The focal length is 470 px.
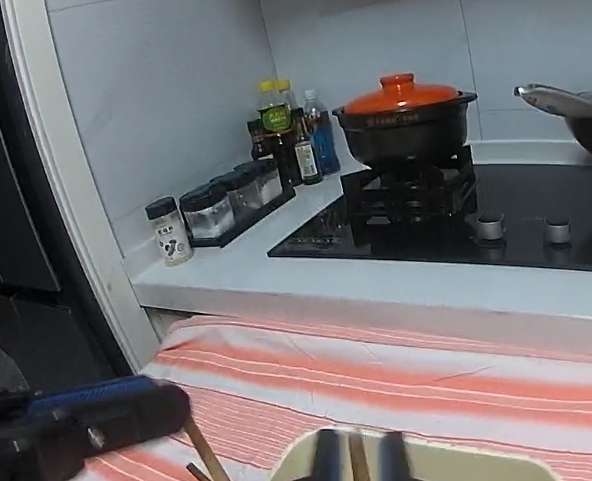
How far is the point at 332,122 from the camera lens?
111.3 cm

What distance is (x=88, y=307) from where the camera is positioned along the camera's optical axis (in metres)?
0.799

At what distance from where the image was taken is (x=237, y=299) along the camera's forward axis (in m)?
0.655

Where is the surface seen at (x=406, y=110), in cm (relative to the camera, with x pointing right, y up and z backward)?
(15.8, 19.6, -66.9)

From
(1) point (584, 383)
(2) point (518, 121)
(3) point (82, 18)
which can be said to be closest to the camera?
(1) point (584, 383)

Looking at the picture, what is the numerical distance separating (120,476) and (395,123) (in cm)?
59.6

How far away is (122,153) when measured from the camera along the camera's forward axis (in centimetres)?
79.2

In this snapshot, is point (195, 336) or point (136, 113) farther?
point (136, 113)

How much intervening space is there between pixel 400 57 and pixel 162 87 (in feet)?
1.649

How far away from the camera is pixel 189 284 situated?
0.717 metres

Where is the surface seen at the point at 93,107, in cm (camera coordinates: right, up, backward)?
(-34.9, 23.8, -73.7)

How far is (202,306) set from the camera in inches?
27.94

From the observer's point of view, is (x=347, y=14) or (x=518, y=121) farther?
(x=347, y=14)

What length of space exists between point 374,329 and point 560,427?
24.5cm

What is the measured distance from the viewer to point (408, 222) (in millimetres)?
707

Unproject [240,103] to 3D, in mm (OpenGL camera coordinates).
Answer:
(-130, 311, -1037)

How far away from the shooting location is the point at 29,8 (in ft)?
1.996

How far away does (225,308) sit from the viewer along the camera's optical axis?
0.680 meters

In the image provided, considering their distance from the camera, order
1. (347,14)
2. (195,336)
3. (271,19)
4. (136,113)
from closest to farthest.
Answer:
(195,336), (136,113), (347,14), (271,19)

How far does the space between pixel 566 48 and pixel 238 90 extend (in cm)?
70.0

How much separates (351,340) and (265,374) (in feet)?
0.364

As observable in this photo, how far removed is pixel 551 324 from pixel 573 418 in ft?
0.339

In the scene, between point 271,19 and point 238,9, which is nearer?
point 238,9
